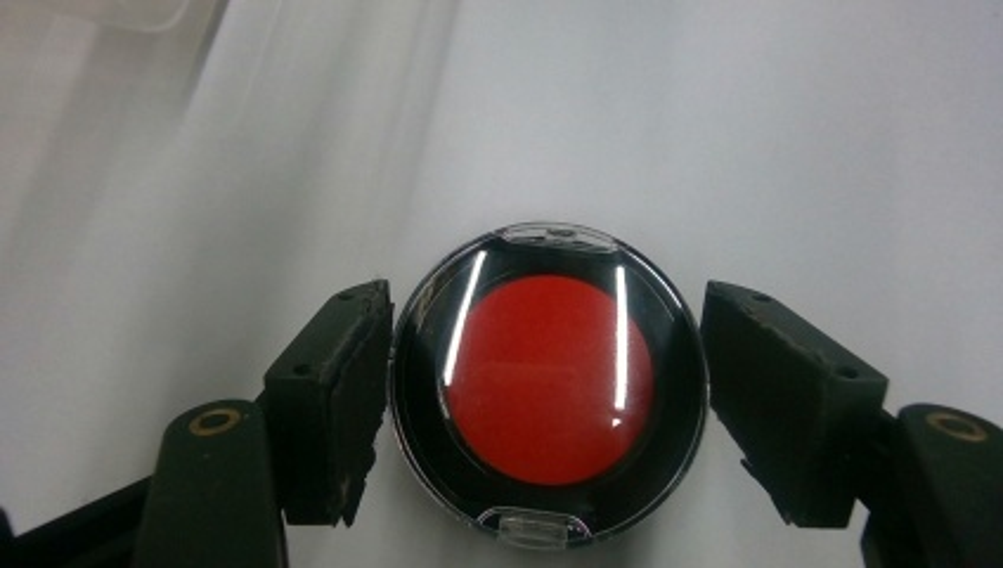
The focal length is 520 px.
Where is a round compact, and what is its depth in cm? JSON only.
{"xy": [547, 370], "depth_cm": 8.7}
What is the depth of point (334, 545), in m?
0.110
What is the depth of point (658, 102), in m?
0.135
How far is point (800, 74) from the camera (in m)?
0.137
